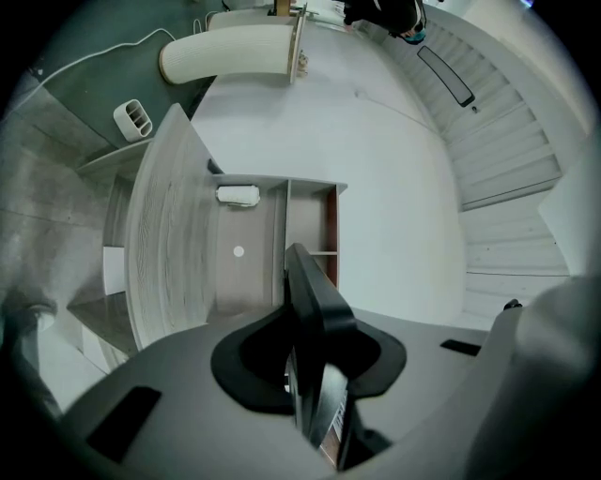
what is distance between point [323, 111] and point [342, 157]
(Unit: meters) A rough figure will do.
0.43 meters.

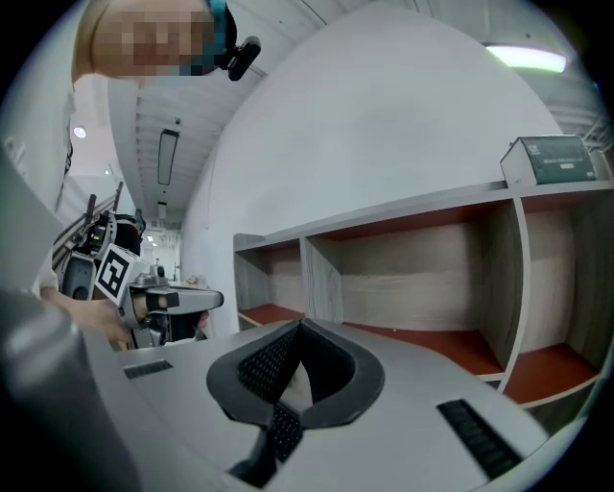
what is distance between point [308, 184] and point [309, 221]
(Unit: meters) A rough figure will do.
0.13 meters.

